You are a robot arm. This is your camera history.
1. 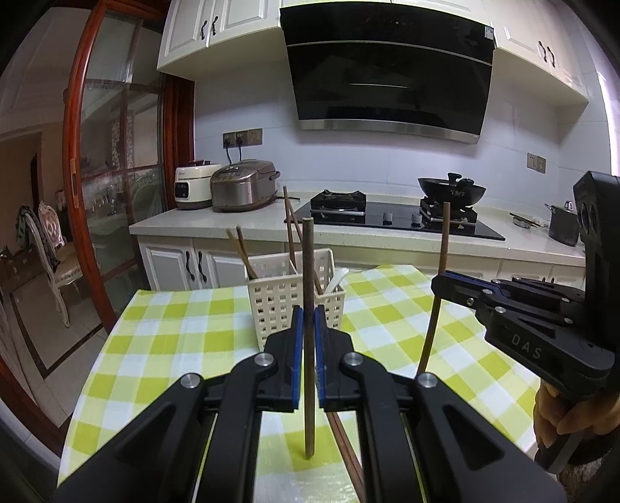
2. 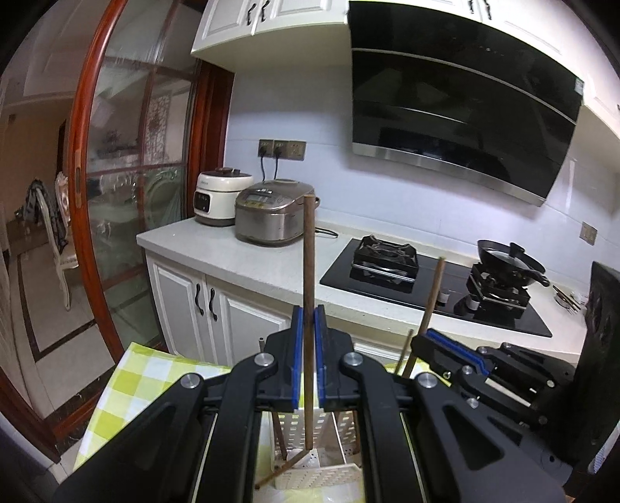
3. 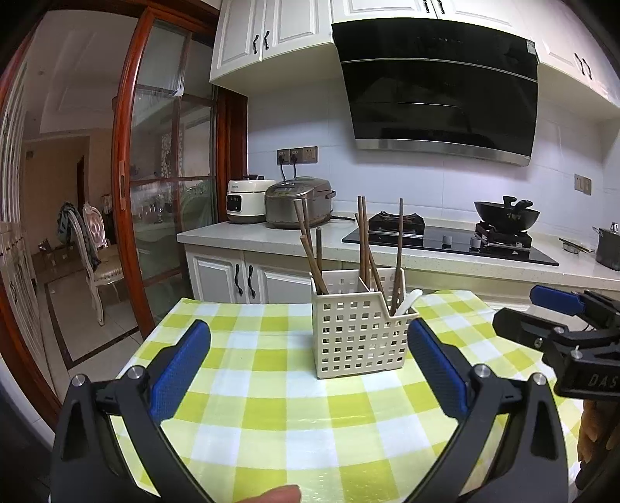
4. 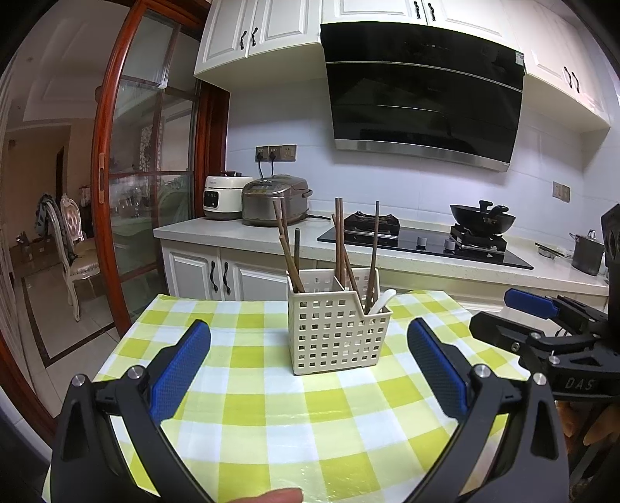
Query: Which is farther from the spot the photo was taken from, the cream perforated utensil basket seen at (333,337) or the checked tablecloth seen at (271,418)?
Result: the cream perforated utensil basket
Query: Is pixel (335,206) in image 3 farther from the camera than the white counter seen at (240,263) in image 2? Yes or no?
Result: yes
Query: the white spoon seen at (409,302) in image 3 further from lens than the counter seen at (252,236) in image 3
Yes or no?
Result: no
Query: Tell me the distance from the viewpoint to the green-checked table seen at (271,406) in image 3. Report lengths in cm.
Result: 27.4 centimetres
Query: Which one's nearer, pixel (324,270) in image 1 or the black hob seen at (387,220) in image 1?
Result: pixel (324,270) in image 1
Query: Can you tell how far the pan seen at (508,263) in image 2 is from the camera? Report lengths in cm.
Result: 55.2 centimetres
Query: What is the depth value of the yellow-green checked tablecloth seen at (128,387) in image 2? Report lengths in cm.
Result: 31.4 centimetres
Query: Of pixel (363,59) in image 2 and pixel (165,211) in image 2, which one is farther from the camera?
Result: pixel (165,211) in image 2
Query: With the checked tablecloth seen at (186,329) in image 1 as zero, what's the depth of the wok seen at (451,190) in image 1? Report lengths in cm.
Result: 31.6 centimetres
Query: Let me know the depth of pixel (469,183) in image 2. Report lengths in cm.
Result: 83.8 centimetres
